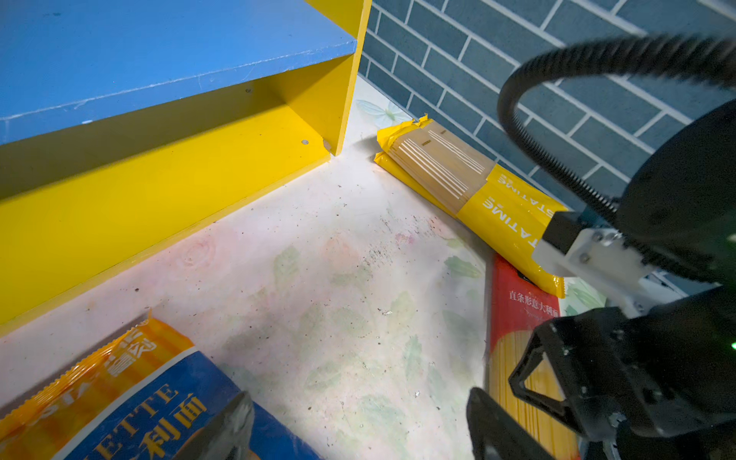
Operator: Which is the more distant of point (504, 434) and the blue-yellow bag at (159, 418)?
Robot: The blue-yellow bag at (159, 418)
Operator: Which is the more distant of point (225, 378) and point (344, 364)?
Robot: Point (344, 364)
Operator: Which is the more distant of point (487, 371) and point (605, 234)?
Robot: Point (487, 371)
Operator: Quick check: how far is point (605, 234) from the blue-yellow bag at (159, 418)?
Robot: 30.3 cm
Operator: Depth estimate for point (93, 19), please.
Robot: 18.8 cm
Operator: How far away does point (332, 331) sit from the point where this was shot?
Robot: 26.1 cm
